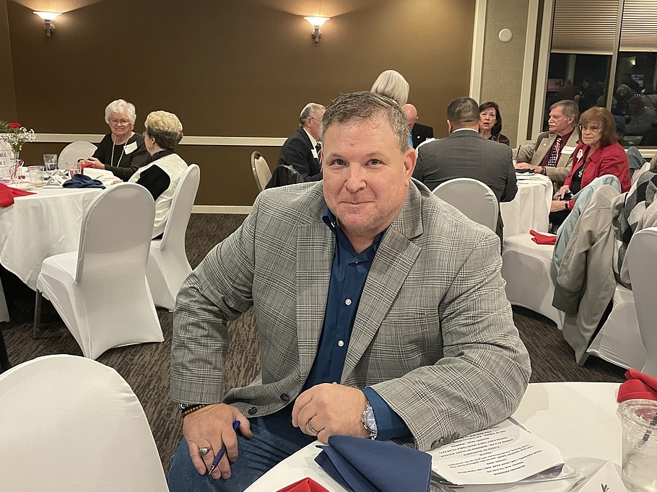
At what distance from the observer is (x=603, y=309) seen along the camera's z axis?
3429mm

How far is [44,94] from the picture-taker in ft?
25.7

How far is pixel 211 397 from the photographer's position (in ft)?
5.12

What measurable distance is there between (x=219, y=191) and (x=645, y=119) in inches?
211

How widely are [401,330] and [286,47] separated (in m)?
6.91

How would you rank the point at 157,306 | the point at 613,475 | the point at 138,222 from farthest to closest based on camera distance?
the point at 157,306
the point at 138,222
the point at 613,475

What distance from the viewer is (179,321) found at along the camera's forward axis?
164 cm

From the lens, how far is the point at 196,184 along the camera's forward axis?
4.12 meters

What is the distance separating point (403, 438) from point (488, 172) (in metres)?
3.09

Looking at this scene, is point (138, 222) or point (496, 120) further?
point (496, 120)

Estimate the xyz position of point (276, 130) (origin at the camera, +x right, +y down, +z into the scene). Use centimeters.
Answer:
(-64, -141, 807)

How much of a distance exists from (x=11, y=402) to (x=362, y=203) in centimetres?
83

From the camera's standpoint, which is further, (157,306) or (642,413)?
(157,306)

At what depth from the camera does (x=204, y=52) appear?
25.6 ft

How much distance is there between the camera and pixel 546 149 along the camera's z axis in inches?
258

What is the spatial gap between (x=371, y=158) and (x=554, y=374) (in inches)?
96.3

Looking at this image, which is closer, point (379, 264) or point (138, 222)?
point (379, 264)

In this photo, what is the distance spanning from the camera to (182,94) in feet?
26.0

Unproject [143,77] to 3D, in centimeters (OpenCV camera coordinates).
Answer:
(-222, -202, 784)

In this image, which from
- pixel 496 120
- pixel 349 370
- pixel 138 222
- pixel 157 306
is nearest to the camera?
pixel 349 370

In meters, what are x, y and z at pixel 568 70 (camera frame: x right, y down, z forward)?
(2.90, -2.12, 8.04)

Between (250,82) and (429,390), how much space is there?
714 cm

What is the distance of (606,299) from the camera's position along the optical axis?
340 cm
